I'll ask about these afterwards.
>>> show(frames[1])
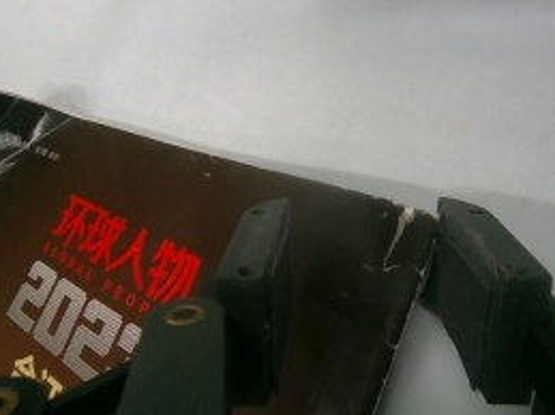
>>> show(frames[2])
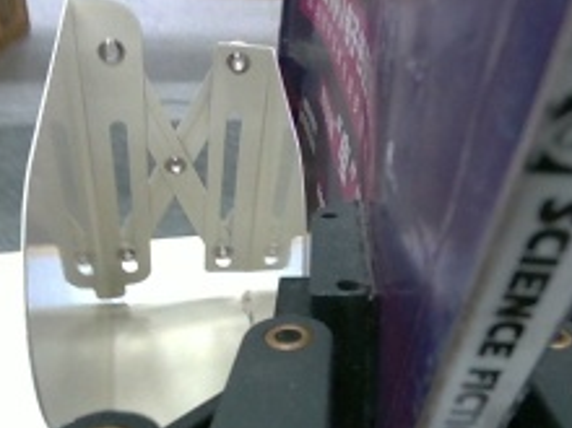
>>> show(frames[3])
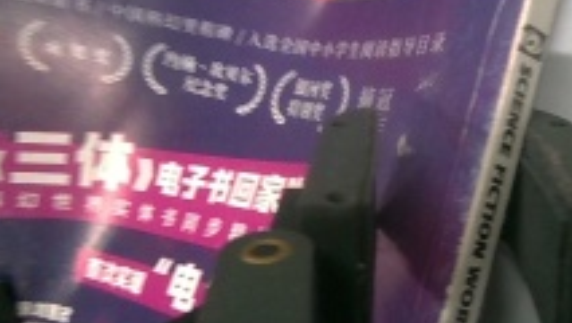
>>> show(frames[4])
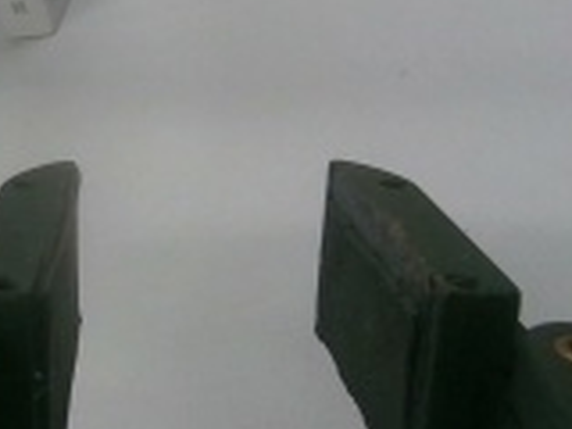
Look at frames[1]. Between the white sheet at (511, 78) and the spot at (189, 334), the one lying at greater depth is the white sheet at (511, 78).
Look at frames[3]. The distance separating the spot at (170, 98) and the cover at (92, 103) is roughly 0.025 m.
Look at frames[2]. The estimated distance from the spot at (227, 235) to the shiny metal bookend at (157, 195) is 0.042 m.
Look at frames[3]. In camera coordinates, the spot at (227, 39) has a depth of 0.164 m.
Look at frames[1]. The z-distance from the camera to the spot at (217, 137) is 0.164 m.
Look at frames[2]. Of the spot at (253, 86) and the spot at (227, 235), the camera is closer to the spot at (253, 86).
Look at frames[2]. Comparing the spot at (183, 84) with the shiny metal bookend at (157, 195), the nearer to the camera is the shiny metal bookend at (157, 195).
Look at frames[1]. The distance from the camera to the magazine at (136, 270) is 0.147 m.
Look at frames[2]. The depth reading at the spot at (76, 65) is 0.212 m.
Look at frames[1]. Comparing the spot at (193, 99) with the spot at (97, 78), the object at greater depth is the spot at (97, 78).
